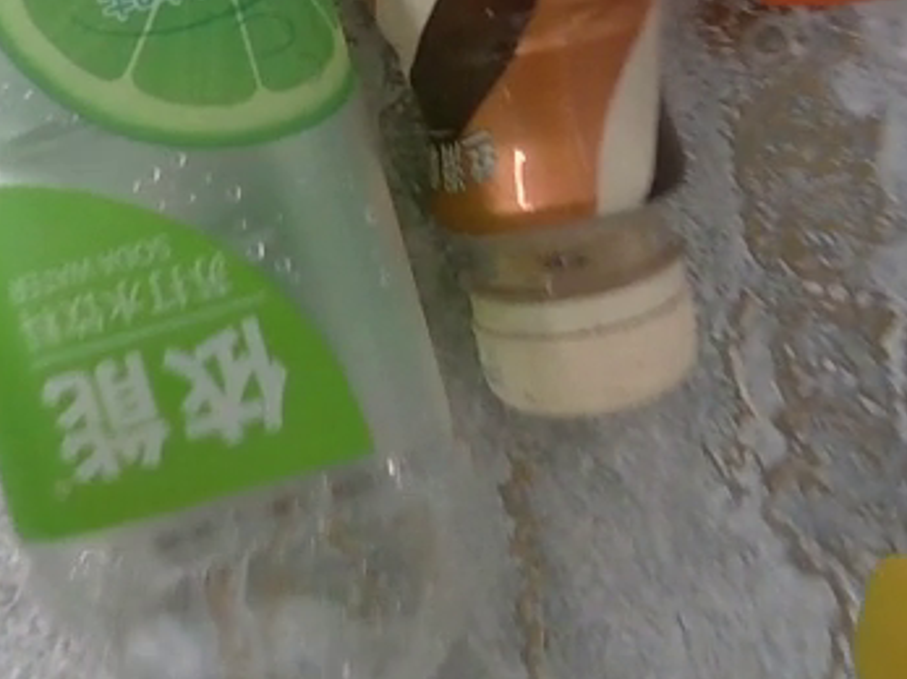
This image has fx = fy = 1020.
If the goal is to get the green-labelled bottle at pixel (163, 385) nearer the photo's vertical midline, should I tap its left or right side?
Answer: Left
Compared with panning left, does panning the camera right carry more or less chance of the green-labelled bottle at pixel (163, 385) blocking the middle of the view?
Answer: Less
